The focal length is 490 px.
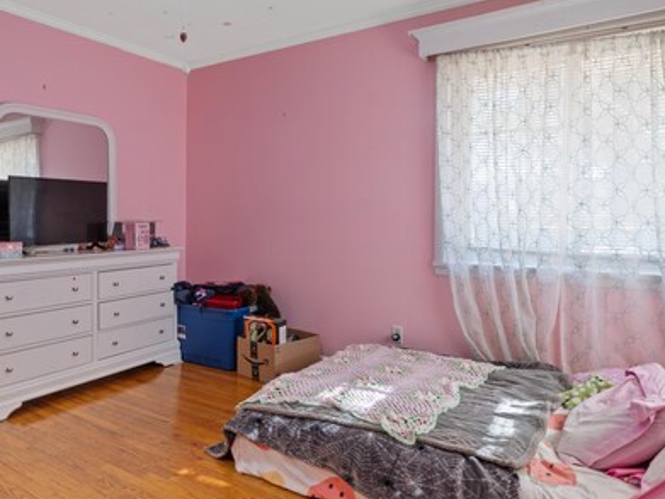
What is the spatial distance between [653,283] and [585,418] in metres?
1.08

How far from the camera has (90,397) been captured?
121 inches

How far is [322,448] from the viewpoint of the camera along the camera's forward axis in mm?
2141

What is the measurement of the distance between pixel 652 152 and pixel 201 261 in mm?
3373

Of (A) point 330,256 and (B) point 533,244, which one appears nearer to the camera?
(B) point 533,244

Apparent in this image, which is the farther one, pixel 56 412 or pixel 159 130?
pixel 159 130

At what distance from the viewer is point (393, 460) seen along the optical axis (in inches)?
79.9

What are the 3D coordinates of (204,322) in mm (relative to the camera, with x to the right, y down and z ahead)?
(-1012, 563, 3770)

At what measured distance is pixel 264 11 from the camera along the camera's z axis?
3.18 m

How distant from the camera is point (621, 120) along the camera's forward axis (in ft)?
9.12

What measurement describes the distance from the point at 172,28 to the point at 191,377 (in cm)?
260

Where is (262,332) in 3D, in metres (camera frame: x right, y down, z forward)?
(-0.52, 0.59, 3.52)

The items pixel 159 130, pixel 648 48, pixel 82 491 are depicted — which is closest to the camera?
pixel 82 491

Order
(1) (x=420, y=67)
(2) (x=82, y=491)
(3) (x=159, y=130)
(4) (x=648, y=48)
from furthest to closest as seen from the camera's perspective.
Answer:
(3) (x=159, y=130) → (1) (x=420, y=67) → (4) (x=648, y=48) → (2) (x=82, y=491)

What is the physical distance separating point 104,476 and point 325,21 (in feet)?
10.3

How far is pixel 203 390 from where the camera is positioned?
328 cm

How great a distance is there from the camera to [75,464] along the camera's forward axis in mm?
2253

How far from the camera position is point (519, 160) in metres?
3.03

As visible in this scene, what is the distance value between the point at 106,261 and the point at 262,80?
1.93m

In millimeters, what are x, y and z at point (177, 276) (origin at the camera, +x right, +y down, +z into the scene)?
(-1395, 236, 4238)

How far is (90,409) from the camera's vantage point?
2.88m

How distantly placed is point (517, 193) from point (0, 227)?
3.26 metres
